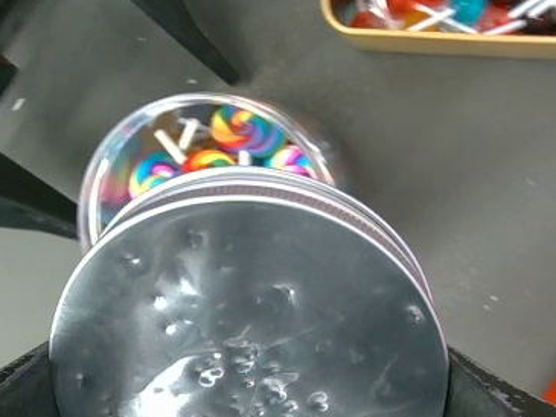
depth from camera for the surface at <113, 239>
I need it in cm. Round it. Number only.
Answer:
11
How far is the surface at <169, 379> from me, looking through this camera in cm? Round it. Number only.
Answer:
12
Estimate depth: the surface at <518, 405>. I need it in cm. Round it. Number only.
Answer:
10
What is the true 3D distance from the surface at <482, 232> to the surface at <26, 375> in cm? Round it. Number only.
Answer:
21
